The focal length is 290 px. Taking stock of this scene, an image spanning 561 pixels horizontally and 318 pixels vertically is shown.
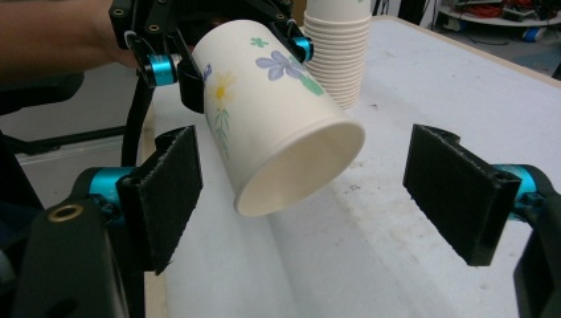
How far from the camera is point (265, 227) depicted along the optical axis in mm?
224

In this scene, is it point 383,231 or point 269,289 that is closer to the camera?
point 269,289

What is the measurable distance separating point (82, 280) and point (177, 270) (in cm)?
16.5

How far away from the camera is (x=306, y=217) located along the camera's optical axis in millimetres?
230

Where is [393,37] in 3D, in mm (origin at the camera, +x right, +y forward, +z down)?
(213, 538, -227)

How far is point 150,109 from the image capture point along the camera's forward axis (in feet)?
1.19

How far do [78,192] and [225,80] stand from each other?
2.90 inches

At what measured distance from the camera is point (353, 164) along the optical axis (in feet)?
0.90

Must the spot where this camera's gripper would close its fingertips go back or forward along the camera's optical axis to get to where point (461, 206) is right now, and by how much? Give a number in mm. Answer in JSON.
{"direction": "back", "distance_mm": 31}

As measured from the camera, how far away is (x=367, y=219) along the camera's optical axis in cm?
22.6

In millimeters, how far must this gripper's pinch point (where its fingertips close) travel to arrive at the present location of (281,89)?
36

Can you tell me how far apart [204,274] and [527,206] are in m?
0.18

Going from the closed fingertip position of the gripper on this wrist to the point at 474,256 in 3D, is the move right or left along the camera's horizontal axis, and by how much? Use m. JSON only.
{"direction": "right", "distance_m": 0.043}

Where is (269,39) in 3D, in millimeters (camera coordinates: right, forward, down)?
(-5, 142, -59)

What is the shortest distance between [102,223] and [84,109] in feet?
5.93

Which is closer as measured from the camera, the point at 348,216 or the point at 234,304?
the point at 234,304

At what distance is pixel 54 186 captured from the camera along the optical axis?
1124 millimetres

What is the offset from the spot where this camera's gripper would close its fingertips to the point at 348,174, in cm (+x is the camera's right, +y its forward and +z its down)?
(5.4, 15.2, 0.8)

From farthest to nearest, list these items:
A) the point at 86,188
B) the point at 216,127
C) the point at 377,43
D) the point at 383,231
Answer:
1. the point at 377,43
2. the point at 383,231
3. the point at 216,127
4. the point at 86,188

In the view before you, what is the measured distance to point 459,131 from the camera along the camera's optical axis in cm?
30.9

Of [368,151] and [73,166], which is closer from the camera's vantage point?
[368,151]

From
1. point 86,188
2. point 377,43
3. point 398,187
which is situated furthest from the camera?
point 377,43

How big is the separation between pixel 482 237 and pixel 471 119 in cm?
30.8

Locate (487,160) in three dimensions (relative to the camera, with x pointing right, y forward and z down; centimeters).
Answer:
(19.8, 27.3, 0.2)

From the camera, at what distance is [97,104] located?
157.1 cm

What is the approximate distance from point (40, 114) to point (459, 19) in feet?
10.40

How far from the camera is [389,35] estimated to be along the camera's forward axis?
1.809ft
